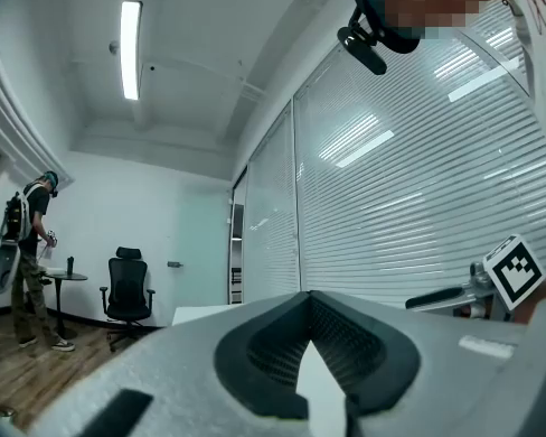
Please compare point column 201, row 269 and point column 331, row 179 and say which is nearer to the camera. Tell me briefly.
Point column 331, row 179, I think.
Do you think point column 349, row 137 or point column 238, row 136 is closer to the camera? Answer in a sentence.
Point column 349, row 137 is closer.
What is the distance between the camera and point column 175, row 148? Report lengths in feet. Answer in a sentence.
It's roughly 9.6 feet from the lens.
